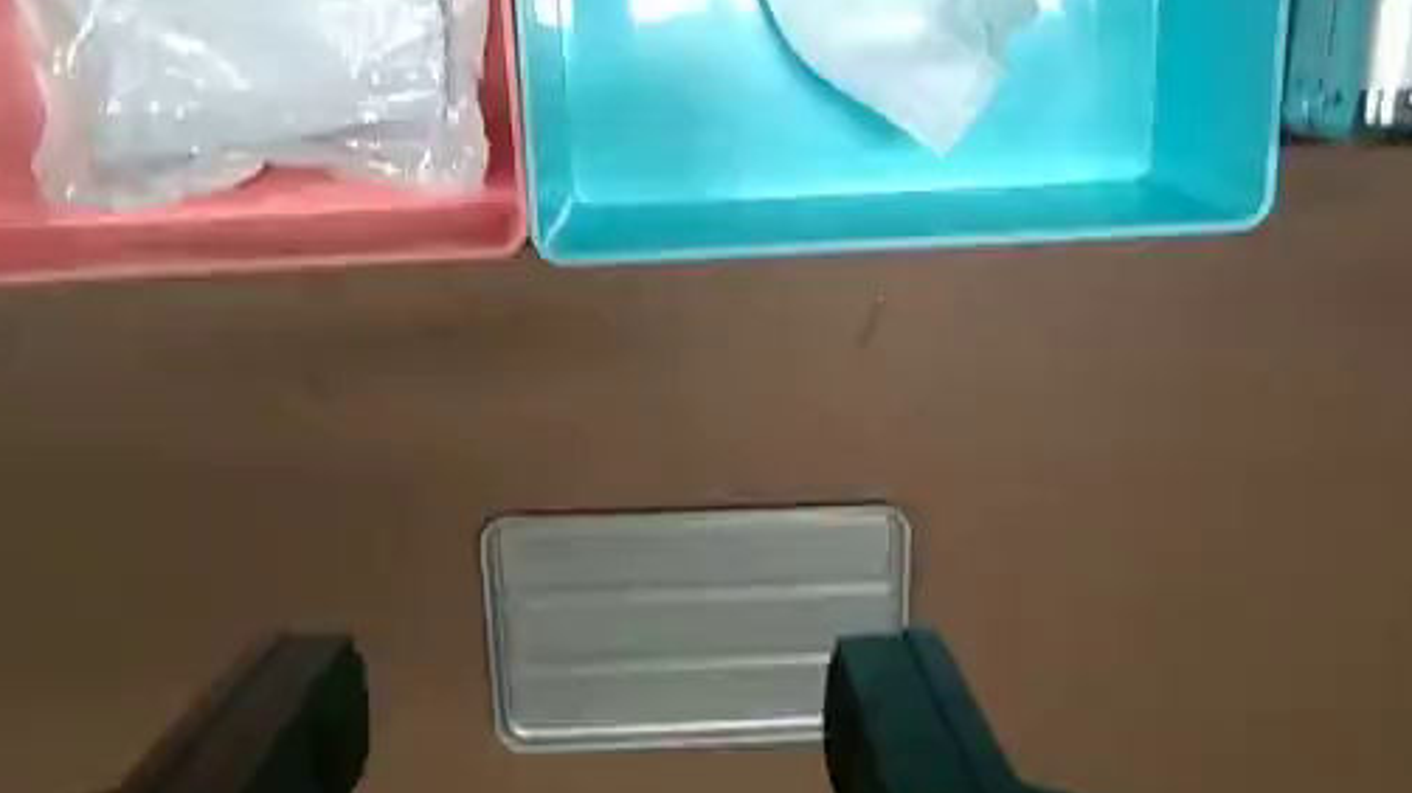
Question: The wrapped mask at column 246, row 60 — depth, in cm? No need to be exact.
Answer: about 53 cm

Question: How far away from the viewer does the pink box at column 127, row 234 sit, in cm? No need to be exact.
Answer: about 55 cm

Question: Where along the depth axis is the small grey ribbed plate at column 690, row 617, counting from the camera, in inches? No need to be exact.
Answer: about 24 in

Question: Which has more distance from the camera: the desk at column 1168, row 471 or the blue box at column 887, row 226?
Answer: the desk

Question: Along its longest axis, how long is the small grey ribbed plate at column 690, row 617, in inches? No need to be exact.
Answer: about 9 in

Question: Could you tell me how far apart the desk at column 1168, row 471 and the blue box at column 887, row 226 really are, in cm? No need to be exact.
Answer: about 24 cm

